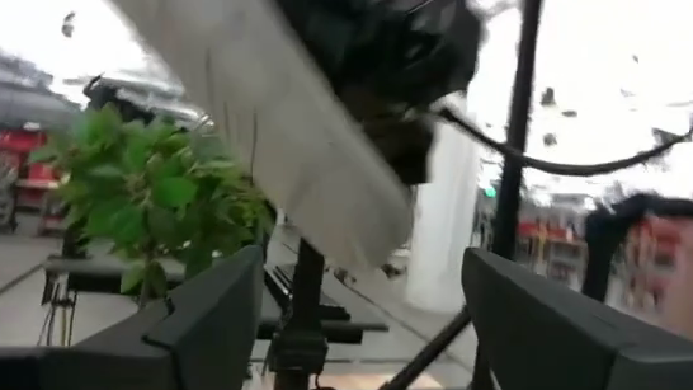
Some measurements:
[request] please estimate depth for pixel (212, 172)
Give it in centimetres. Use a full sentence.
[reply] The camera sees pixel (212, 172) at a depth of 40.2 centimetres.
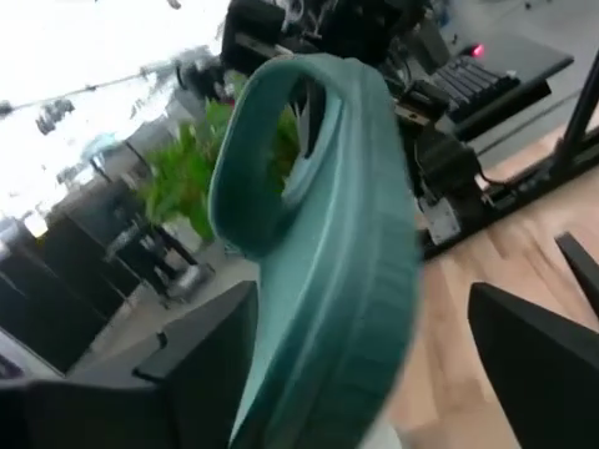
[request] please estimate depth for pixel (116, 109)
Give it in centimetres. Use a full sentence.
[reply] The camera sees pixel (116, 109) at a depth of 448.6 centimetres.
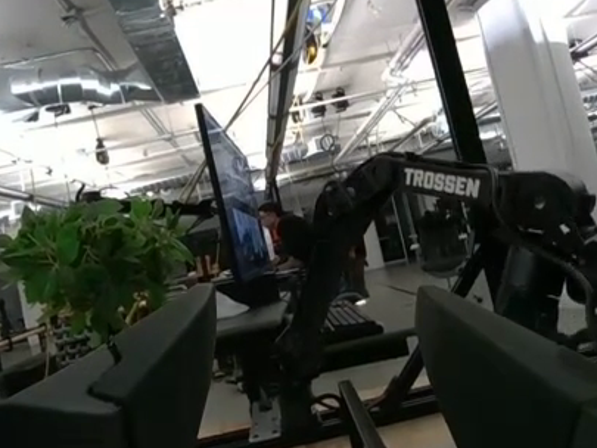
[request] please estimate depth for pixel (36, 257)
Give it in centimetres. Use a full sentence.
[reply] The camera sees pixel (36, 257) at a depth of 55.3 centimetres.
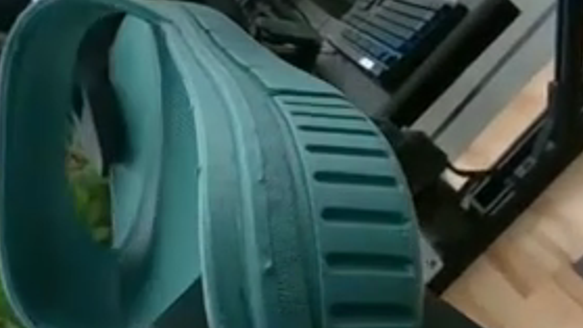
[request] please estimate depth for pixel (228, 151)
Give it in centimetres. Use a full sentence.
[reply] The camera sees pixel (228, 151) at a depth of 8.3 centimetres.
